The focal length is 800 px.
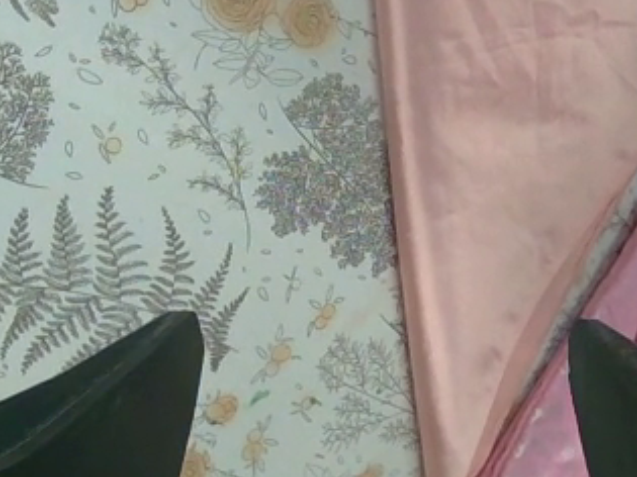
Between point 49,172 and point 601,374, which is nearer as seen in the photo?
point 601,374

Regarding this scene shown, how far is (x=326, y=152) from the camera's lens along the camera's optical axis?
0.429 metres

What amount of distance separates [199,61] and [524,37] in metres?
0.219

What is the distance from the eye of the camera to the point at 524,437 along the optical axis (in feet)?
1.943

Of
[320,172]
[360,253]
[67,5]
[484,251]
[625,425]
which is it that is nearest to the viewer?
[625,425]

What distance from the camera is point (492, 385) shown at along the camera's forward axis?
1.888ft

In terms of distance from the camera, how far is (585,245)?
59.1 cm

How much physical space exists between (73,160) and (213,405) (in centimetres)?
15.7

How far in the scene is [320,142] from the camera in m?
0.424

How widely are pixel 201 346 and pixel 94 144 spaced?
219mm

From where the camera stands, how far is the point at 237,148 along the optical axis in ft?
1.305

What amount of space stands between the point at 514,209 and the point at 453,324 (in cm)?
8.8

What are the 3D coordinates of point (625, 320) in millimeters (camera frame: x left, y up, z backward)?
(-253, -67, -632)

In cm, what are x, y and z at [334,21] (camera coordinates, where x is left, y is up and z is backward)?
(-0.9, 11.1, -40.6)

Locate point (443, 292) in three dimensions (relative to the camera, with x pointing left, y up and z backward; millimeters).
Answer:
(-83, -35, -515)

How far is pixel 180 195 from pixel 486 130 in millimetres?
205

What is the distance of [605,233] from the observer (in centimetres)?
60.2

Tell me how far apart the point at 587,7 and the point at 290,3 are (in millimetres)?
229

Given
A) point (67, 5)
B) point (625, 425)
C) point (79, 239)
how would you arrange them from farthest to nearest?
point (79, 239) → point (67, 5) → point (625, 425)

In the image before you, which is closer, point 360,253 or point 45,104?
point 45,104

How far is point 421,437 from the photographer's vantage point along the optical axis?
54.8 centimetres

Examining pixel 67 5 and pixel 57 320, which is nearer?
pixel 67 5

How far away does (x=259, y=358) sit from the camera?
0.446 metres
